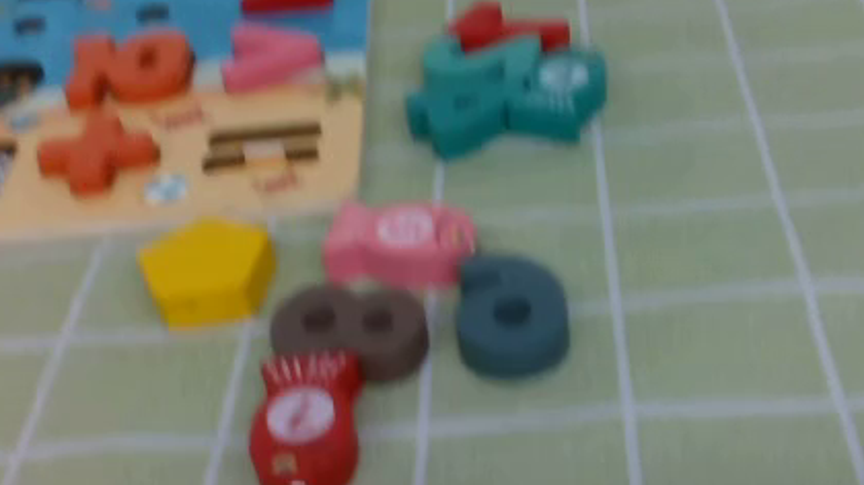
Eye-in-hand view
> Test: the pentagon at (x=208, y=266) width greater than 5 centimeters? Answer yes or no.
no
